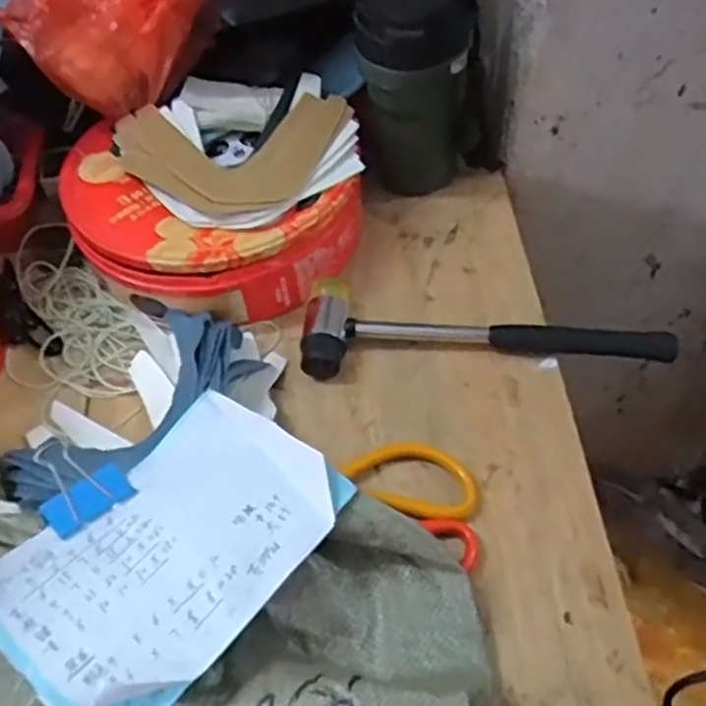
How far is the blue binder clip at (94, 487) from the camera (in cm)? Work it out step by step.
Opposite edges: (41, 514), (117, 466)
Real span across the line of sight ≈ 5.5 cm
Span in pixels = √((117 − 41)² + (514 − 466)²) = 90 px
Focal length ≈ 740 px
Distance from the camera = focal length × real span ÷ span in pixels = 740 × 5.5 ÷ 90 = 45.2 cm
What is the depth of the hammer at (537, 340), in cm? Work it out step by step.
Opposite edges: (301, 337), (678, 337)
Real span across the line of sight ≈ 28.6 cm
Span in pixels = 678 − 301 = 377 px
Distance from the camera = focal length × real span ÷ span in pixels = 740 × 28.6 ÷ 377 = 56.1 cm
